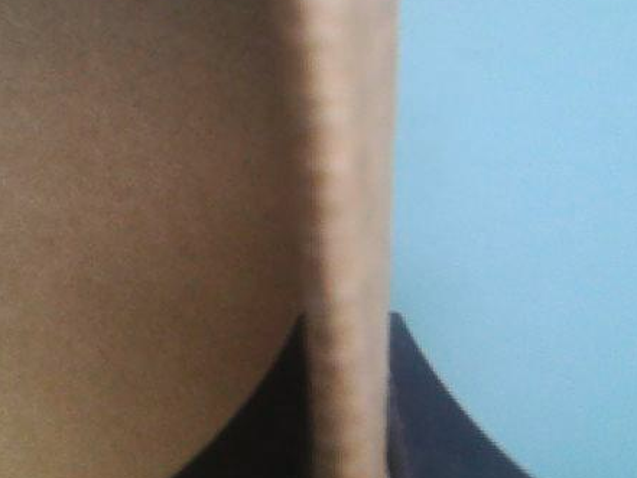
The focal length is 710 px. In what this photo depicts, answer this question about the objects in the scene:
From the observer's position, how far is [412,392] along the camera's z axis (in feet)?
0.307

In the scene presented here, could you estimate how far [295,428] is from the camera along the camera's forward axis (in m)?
0.086

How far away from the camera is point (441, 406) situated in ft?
0.297

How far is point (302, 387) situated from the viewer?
0.095 m

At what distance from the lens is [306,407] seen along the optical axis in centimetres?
9.1

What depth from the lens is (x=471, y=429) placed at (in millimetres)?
86

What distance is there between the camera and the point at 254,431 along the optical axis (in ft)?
0.278
